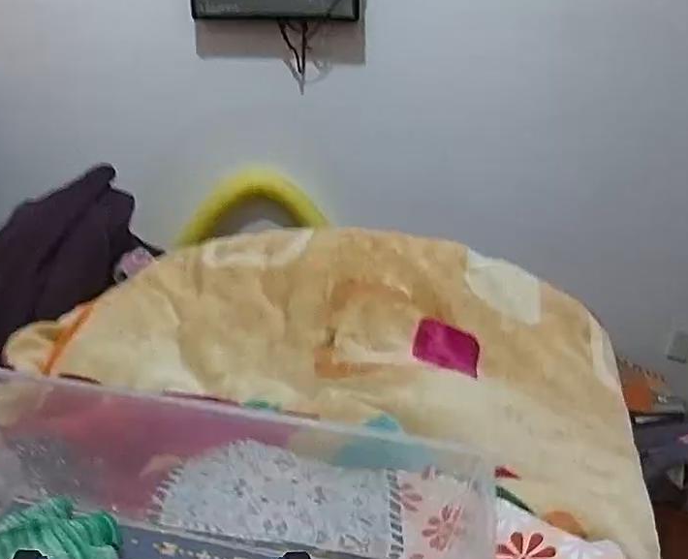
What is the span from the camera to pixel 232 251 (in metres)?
0.833

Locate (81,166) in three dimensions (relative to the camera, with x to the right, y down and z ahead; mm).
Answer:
(-697, -340, 1541)

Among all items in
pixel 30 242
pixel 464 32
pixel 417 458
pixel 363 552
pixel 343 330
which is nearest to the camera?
pixel 417 458

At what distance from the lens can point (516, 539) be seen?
0.335 metres

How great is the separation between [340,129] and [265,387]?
0.982 metres

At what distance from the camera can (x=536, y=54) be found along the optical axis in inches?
54.47

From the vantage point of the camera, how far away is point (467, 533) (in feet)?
0.734

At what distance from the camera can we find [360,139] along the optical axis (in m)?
1.492

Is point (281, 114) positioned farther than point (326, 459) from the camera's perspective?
Yes

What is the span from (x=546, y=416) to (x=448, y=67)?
3.333 ft

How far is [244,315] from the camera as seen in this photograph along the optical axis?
74.9 cm

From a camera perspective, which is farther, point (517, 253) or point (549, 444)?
point (517, 253)

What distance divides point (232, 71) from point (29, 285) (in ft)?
2.881

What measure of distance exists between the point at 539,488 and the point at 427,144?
3.621ft

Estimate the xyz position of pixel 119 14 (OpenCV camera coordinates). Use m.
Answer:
(-0.515, -0.721, 1.391)

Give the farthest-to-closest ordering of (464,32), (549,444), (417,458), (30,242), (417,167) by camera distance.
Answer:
(417,167) → (464,32) → (30,242) → (549,444) → (417,458)

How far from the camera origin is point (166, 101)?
58.16 inches

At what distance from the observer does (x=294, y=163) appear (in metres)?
1.523

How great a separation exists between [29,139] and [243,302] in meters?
1.139

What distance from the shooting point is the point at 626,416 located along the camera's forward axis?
702mm

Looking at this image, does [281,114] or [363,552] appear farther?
[281,114]

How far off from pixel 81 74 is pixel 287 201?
2.117 ft

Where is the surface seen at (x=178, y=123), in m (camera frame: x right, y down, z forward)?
(-0.401, -0.417, 1.494)
